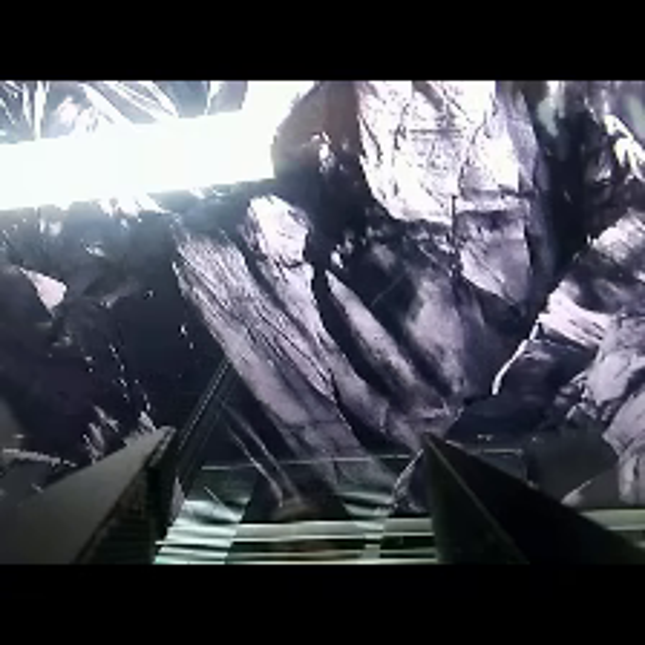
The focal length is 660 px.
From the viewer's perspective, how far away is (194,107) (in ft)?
0.944

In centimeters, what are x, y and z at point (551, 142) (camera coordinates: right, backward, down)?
(11.0, -26.8, -8.8)

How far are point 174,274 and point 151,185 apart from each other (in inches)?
1.77

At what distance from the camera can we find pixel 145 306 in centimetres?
34.2

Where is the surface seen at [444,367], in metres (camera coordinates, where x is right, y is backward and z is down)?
(0.081, -0.326, 0.004)

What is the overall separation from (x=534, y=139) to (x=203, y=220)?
148mm

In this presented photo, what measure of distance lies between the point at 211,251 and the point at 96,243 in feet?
0.195

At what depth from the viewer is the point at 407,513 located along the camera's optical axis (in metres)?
0.375

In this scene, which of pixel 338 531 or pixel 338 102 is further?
pixel 338 531

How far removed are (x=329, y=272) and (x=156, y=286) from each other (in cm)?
8.9

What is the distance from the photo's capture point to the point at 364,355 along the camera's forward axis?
332 millimetres

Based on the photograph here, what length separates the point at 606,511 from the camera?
0.348 metres

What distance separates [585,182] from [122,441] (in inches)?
10.90

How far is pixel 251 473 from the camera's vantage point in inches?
15.09

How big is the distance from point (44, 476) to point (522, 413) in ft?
0.943

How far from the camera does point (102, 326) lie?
35.4cm

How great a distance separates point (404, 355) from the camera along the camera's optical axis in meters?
0.327

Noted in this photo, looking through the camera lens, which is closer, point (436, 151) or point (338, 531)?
point (436, 151)

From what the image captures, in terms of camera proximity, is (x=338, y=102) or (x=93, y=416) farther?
(x=93, y=416)

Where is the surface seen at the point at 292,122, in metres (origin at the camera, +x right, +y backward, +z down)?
(0.005, -0.283, -0.101)

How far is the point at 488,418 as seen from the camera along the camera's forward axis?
13.18 inches
